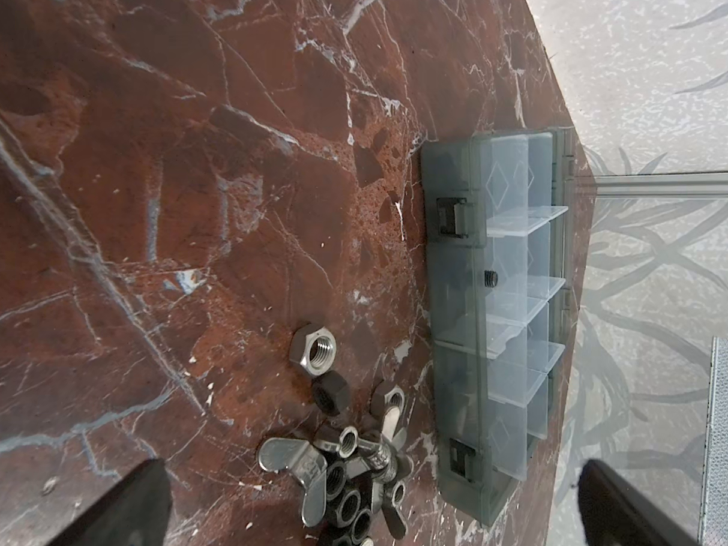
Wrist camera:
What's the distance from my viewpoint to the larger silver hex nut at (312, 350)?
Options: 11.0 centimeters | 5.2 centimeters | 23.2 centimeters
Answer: 23.2 centimeters
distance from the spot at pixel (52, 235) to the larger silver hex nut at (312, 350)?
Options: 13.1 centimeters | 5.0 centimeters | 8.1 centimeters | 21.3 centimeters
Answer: 13.1 centimeters
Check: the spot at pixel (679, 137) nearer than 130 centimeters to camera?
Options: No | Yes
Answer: Yes
